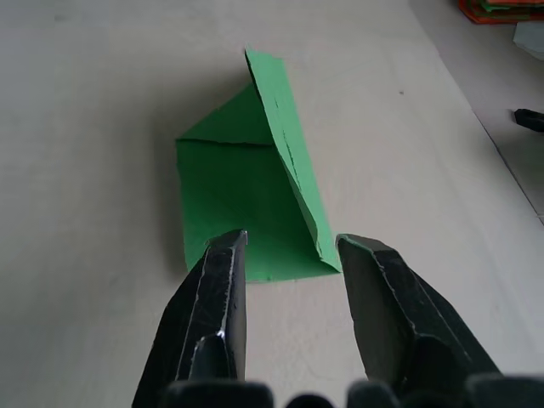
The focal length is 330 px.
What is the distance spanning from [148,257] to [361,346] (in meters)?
0.089

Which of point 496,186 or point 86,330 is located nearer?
point 86,330

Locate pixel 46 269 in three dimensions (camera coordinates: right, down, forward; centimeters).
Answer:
(-8.2, 2.5, 12.0)

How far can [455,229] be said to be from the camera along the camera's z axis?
177mm

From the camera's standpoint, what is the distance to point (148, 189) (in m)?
0.144

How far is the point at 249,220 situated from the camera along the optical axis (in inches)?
5.99

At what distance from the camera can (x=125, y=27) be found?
0.182m

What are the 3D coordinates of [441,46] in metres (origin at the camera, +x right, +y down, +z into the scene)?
(0.136, -0.125, 0.265)

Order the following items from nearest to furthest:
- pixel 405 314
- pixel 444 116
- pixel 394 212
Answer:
pixel 405 314 → pixel 394 212 → pixel 444 116

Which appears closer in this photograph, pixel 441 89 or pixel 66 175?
pixel 66 175

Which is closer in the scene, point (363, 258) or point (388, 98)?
point (363, 258)

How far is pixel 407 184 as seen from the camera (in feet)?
0.601

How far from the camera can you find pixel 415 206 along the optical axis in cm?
17.7

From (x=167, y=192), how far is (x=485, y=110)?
0.758 ft

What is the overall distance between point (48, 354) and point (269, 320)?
7.6cm

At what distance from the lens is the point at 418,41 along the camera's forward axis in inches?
10.16

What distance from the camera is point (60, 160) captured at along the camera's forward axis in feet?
0.457

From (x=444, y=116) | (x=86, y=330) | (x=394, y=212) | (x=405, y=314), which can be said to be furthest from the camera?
(x=444, y=116)

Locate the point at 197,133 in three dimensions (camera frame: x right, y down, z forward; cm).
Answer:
(-3.7, -3.4, 16.4)

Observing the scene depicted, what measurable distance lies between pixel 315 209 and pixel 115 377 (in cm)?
10.3

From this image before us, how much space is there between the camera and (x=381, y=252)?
76mm

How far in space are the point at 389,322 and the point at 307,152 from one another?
118 millimetres

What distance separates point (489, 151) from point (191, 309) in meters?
0.228
